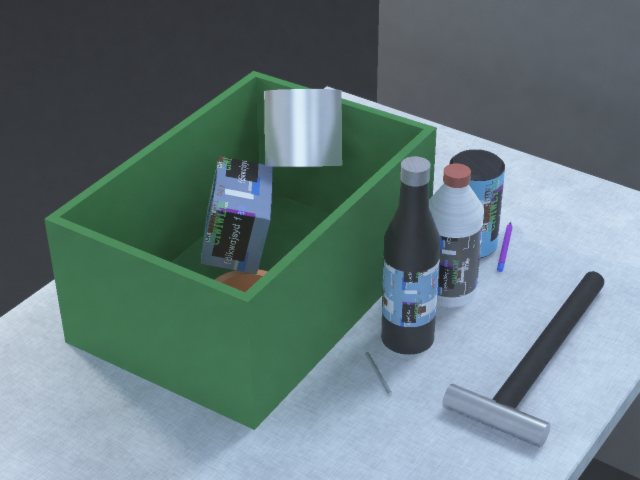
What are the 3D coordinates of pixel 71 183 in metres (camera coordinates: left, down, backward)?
(0.577, -0.131, -2.859)

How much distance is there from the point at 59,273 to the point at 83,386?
0.409 ft

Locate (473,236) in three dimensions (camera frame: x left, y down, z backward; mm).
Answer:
(-172, -4, -1381)

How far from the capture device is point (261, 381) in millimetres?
1251

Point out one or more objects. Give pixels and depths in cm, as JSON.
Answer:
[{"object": "hammer", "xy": [526, 373], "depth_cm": 130.4}]

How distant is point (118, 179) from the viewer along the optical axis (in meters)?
1.357

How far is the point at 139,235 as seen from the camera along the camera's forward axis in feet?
4.678

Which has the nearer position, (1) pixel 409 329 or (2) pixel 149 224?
(1) pixel 409 329

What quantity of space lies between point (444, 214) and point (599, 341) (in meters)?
0.226

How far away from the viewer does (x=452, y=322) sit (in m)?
1.410

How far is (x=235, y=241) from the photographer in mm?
1377

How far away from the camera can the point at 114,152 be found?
296.7cm

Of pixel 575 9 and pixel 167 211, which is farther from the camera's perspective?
pixel 575 9

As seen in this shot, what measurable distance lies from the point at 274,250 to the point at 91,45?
206.1 centimetres

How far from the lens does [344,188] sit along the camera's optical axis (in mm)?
1546

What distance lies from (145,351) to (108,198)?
0.577ft

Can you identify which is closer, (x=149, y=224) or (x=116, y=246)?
(x=116, y=246)

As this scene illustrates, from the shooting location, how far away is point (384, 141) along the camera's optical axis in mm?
1471
